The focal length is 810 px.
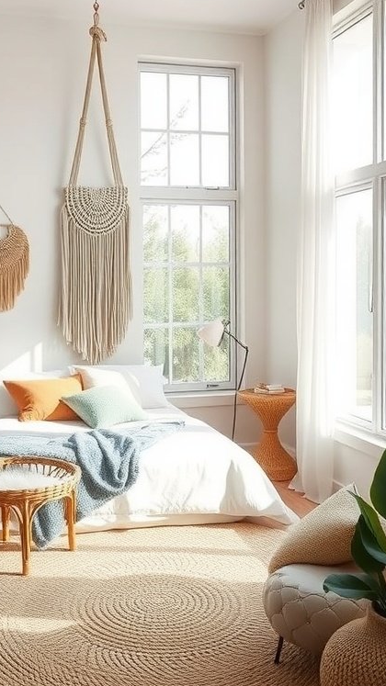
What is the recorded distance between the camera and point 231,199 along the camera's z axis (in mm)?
5811

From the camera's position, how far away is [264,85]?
5773mm

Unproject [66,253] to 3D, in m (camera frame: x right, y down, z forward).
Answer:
(-0.83, -0.59, 5.34)

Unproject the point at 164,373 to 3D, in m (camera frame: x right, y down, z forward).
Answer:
(-0.20, 0.21, 5.73)

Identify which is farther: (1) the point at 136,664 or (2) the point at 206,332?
(2) the point at 206,332

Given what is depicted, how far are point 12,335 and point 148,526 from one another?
5.87 ft

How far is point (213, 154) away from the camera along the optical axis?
5.81 meters

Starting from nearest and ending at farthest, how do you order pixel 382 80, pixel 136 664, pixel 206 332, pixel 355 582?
pixel 355 582, pixel 136 664, pixel 382 80, pixel 206 332

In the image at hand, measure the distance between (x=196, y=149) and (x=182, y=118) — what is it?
227 mm

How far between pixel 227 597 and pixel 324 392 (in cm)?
173

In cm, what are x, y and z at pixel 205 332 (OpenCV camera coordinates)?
(8, -7, 529)

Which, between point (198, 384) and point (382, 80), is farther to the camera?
point (198, 384)

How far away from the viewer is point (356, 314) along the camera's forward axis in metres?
4.72

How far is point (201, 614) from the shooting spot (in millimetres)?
3125

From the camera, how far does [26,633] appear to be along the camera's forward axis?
9.67 ft

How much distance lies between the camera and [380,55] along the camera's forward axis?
14.1 feet

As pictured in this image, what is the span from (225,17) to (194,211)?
4.20ft

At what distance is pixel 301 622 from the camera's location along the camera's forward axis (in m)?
2.53

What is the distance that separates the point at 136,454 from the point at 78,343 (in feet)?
5.00

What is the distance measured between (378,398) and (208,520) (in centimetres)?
112

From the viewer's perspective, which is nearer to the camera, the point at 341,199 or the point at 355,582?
the point at 355,582

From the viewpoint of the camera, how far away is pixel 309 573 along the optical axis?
2.66 metres

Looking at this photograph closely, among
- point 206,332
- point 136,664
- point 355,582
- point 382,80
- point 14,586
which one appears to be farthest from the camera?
point 206,332
